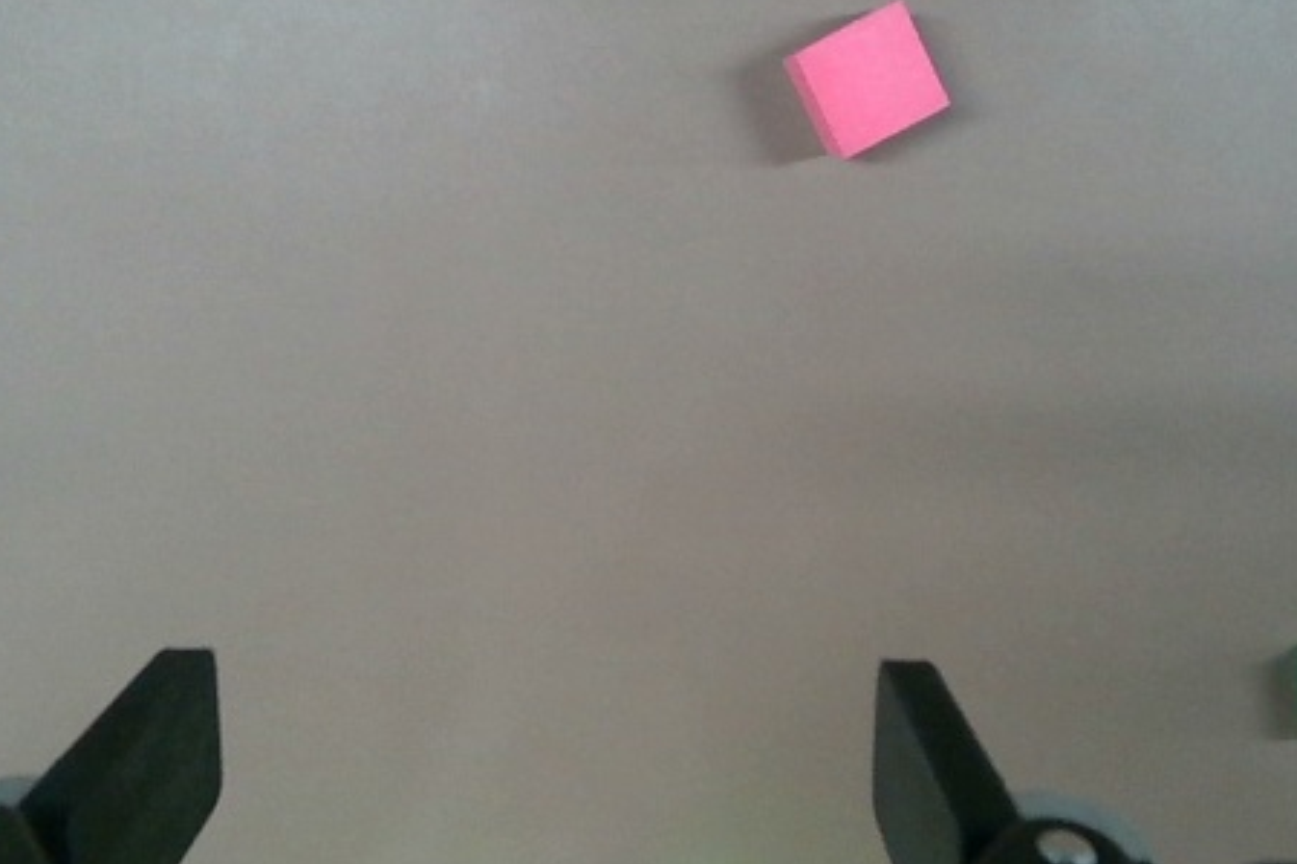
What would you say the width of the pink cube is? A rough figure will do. ~7 centimeters.
